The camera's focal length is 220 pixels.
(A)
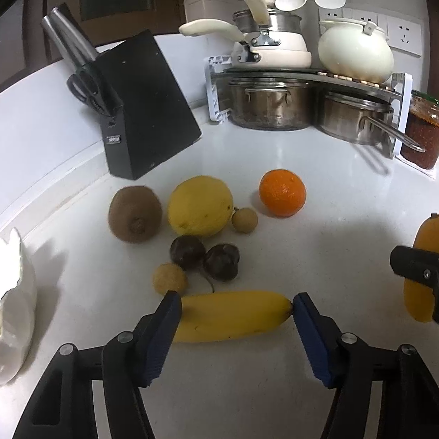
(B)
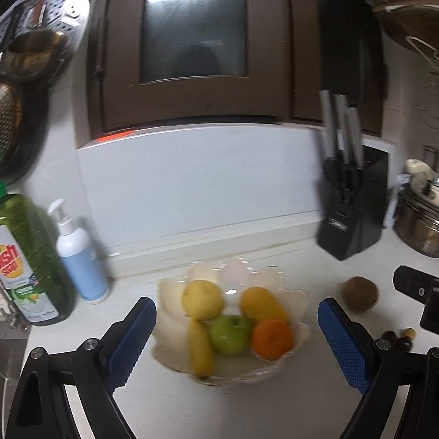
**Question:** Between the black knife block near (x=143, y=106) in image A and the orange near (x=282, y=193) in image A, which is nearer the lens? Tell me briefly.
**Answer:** The orange is closer to the camera.

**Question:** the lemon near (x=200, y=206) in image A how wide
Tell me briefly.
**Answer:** The lemon near (x=200, y=206) in image A: about 2.2 in.

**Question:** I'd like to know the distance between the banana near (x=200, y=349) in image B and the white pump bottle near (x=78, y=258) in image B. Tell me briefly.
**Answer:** About 8.6 in.

